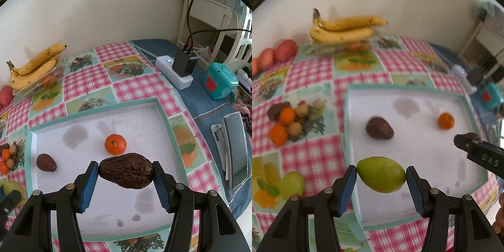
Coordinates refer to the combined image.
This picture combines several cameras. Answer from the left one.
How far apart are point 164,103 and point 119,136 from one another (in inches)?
5.20

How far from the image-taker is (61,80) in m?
0.31

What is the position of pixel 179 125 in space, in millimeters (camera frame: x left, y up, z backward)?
(-114, 3, -235)

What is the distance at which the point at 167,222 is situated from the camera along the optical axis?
0.15 metres

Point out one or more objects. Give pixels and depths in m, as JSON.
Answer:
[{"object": "dark wrinkled avocado", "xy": [125, 175], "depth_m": 0.098}, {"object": "orange", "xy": [115, 144], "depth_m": 0.188}, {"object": "tray", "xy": [163, 114], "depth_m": 0.217}, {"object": "power strip", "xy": [174, 74], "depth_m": 0.267}]

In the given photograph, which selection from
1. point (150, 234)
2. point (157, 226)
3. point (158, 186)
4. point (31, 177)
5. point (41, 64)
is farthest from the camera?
point (41, 64)

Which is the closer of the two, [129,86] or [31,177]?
[31,177]

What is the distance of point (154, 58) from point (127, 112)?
0.23m

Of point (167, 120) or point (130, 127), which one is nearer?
point (167, 120)

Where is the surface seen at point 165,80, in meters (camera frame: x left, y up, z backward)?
(-0.102, 0.116, -0.278)

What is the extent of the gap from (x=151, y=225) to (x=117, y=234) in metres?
0.06

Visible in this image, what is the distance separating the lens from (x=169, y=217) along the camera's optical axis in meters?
0.15

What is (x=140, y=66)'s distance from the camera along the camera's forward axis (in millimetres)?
311

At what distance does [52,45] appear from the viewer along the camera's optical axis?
0.992ft

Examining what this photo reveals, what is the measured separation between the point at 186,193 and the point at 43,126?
0.904 feet

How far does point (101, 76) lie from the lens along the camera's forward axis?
0.962ft

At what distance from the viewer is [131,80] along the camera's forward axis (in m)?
0.28

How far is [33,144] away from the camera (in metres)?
0.21
